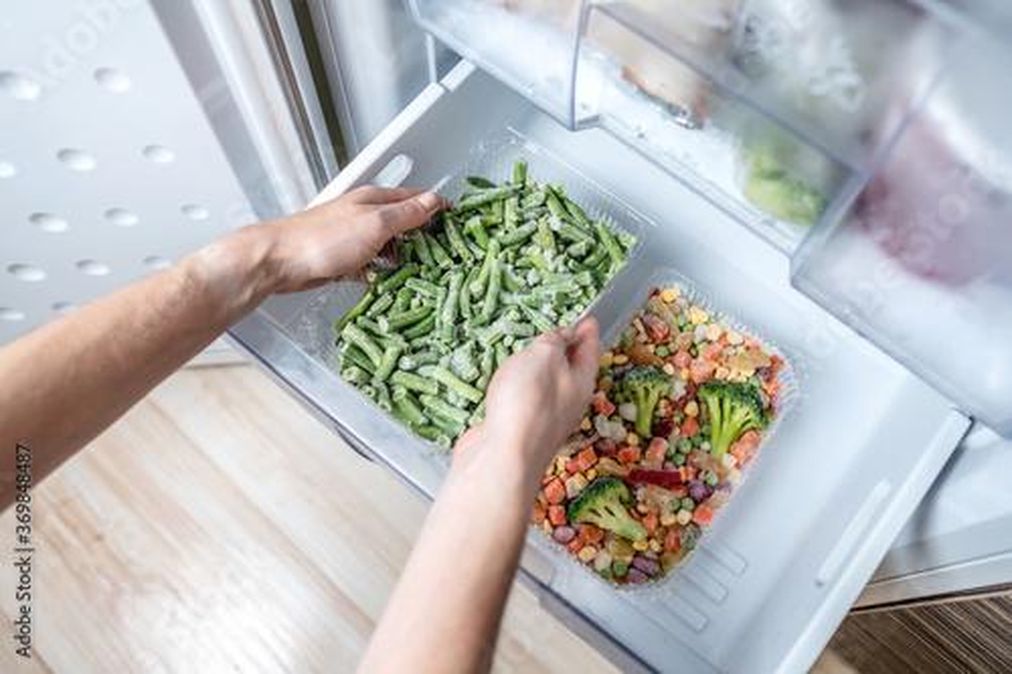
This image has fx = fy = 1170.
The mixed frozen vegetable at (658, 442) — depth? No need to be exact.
~32 inches

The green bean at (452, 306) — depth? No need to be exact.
~32 inches

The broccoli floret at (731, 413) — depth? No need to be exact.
~32 inches

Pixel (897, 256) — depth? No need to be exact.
~24 inches

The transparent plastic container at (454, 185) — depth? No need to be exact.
~34 inches

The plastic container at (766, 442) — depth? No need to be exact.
~32 inches

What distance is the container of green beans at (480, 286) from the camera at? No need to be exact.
~32 inches

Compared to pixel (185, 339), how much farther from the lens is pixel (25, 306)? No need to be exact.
~8 inches

